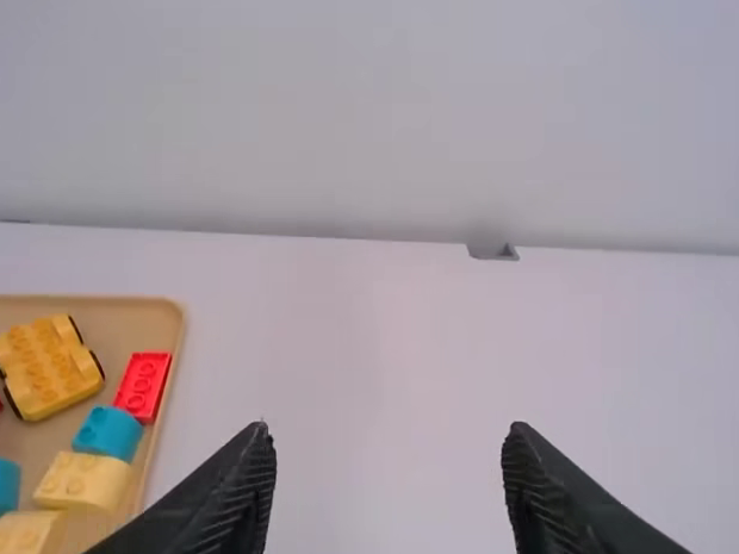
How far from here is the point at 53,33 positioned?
17.22 inches

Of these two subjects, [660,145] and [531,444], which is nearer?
[531,444]

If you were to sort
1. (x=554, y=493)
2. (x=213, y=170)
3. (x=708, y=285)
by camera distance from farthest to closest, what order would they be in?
1. (x=708, y=285)
2. (x=213, y=170)
3. (x=554, y=493)

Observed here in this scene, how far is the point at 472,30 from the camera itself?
1.515 ft

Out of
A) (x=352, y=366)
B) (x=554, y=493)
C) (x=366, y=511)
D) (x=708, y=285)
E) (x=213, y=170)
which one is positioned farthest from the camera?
(x=708, y=285)

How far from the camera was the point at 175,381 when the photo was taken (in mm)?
400

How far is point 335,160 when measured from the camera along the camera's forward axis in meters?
0.543

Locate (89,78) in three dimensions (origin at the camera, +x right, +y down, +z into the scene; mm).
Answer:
(-275, -196, 464)

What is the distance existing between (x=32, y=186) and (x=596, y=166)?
0.669 meters

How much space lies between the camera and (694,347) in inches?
19.81

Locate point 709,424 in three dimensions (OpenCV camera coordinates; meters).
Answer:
(0.323, 0.140, 0.427)

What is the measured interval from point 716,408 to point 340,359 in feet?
1.224

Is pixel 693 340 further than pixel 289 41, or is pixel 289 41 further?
pixel 693 340

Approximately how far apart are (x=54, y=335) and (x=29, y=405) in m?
0.068

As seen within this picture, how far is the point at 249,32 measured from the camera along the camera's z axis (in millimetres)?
449

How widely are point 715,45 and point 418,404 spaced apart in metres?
0.498

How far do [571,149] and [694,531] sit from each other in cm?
41.1

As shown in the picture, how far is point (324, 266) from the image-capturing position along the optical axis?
0.535 meters

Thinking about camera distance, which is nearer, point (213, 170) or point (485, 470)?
point (485, 470)

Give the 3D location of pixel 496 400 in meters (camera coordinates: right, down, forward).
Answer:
(0.116, 0.114, 0.422)

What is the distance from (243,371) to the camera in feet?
1.365

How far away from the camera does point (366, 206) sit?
587 mm

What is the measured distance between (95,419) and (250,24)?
36.9 cm
